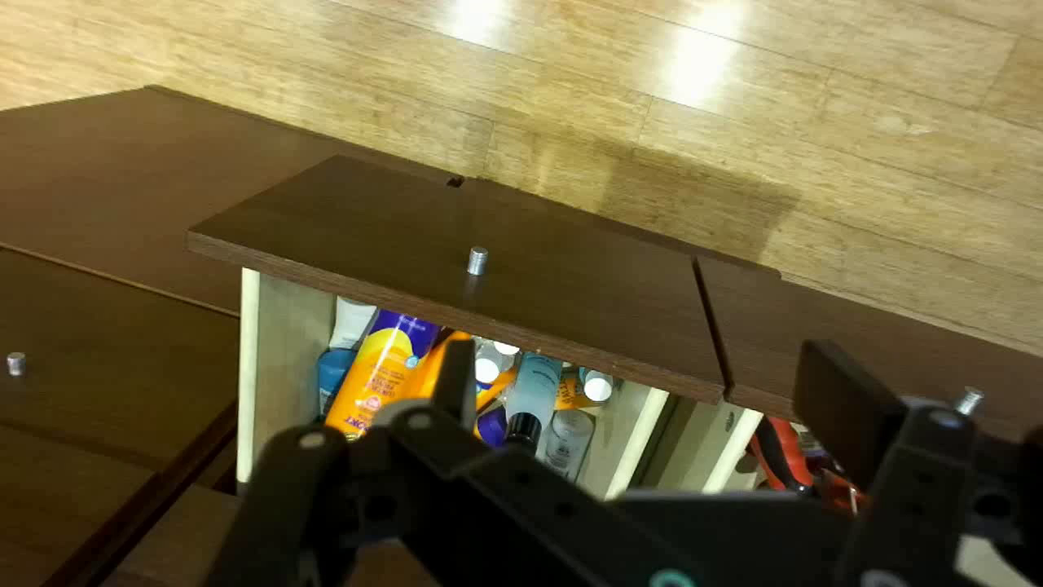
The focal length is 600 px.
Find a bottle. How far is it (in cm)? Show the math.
Pixel: (530, 398)
Edge pixels: (509, 394), (552, 409)
Size in the image = sqrt((552 - 509)^2 + (409 - 394)^2) = 46 px
Real size ≈ 3.7 cm
Distance from the camera = focal length * real size / size in the image = 600 * 3.7 / 46 = 48.3 cm
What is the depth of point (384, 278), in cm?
38.0
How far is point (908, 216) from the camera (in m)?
1.183
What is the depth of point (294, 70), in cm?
122.8
